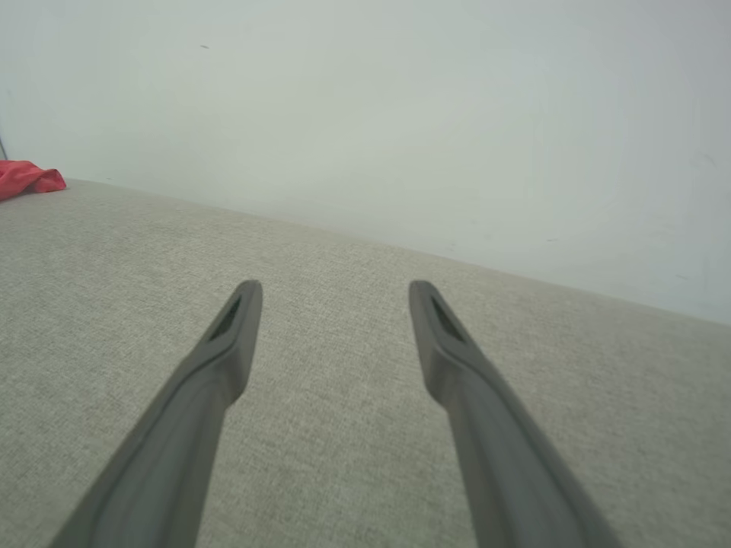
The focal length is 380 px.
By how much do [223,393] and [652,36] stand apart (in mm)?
471

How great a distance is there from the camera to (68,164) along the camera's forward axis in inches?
27.06

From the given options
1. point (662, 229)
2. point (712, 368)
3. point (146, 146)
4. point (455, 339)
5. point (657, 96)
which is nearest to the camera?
point (455, 339)

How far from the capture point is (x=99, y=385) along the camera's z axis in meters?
0.167

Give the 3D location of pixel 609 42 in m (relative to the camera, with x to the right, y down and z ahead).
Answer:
(0.233, -0.222, 0.362)

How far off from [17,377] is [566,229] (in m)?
0.507

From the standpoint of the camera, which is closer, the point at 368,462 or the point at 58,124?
the point at 368,462

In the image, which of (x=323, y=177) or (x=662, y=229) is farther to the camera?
(x=323, y=177)

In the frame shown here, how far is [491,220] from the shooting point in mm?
473

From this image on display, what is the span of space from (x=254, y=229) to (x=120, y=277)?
5.37 inches

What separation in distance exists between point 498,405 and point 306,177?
0.497 meters

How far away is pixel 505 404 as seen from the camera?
70 millimetres

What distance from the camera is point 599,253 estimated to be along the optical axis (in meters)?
0.450

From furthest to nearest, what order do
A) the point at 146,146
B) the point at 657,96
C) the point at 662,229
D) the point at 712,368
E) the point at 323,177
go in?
the point at 146,146 → the point at 323,177 → the point at 662,229 → the point at 657,96 → the point at 712,368

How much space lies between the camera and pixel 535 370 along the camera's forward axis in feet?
0.691

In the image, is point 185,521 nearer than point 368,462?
Yes

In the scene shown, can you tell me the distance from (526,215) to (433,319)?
0.414m

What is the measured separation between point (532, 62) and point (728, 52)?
16.4 cm

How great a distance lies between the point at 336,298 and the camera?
0.251 metres

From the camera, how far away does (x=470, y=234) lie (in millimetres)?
489

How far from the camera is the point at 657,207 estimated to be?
411 mm

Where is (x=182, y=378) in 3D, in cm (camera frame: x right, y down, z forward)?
(-3.8, 2.2, 7.3)

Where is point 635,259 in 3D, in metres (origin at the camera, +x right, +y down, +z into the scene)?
(0.306, -0.016, 0.441)
